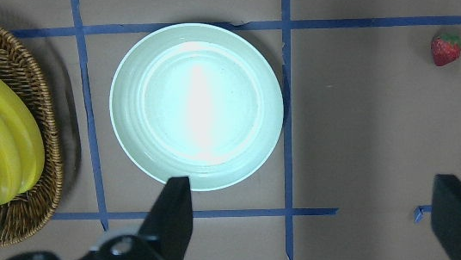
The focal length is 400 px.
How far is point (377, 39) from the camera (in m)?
0.463
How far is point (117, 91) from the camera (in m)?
0.455
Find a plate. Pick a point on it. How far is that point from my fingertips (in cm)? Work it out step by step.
Where the fingertips would meet: at (311, 186), depth ≈ 15.9 cm
Plate: at (195, 99), depth ≈ 47.2 cm
Ahead = object depth - fingertip depth = 47.2 - 15.9 = 31.3 cm
Right of the fingertips ≈ -11.3 cm
Down from the fingertips ≈ -2.7 cm
Total distance = sqrt(ahead^2 + right^2 + down^2) = sqrt(31.3^2 + (-11.3)^2 + (-2.7)^2) = 33.4 cm
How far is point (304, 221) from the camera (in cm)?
51.4
